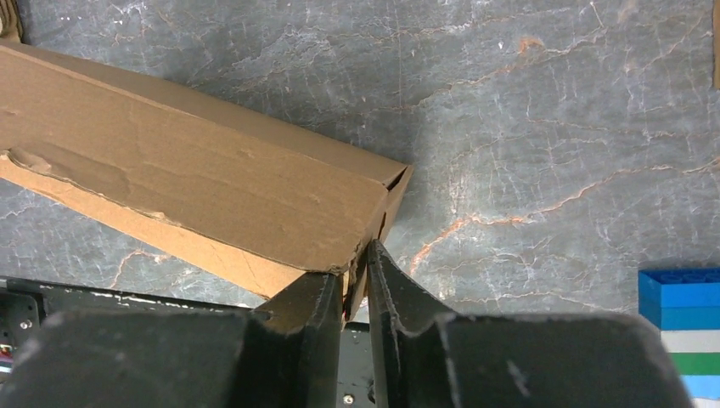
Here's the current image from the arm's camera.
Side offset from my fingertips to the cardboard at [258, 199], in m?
left: 0.040 meters
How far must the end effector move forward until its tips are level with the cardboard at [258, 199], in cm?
1.8 centimeters
